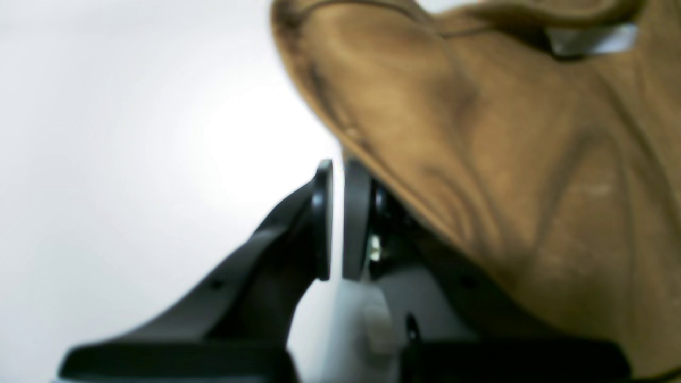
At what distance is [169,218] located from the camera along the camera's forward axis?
0.148m

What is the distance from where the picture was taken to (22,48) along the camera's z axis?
166 mm

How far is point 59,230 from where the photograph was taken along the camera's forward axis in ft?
0.504

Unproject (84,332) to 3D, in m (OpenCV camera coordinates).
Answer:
(-0.138, 0.072, 0.149)

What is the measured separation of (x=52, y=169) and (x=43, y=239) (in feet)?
0.127

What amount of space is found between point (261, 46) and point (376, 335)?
0.155 metres

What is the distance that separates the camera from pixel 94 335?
14.9cm

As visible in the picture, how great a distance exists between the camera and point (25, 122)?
0.160 metres

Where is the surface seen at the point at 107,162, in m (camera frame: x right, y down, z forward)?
(-0.128, -0.017, 0.153)

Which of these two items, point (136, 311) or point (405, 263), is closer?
point (405, 263)

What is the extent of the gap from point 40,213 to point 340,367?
0.591ft

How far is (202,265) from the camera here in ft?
0.474

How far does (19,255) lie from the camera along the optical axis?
15.5 cm

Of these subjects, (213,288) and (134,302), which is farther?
(134,302)

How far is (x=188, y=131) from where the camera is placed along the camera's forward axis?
0.150 m

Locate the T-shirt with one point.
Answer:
[506, 159]

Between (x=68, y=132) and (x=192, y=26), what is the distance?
0.295 feet
